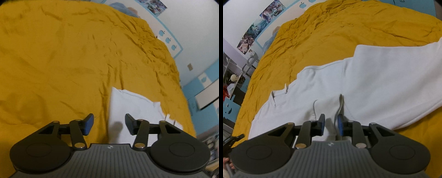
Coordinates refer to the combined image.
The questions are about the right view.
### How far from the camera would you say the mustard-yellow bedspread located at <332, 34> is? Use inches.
15.8 in

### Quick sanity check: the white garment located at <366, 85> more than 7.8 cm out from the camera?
Yes

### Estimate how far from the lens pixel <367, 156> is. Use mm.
47 mm

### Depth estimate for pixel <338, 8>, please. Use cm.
81.6 cm

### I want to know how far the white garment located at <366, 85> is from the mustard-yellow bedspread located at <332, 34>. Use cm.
33.6 cm

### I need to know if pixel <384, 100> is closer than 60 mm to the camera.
No

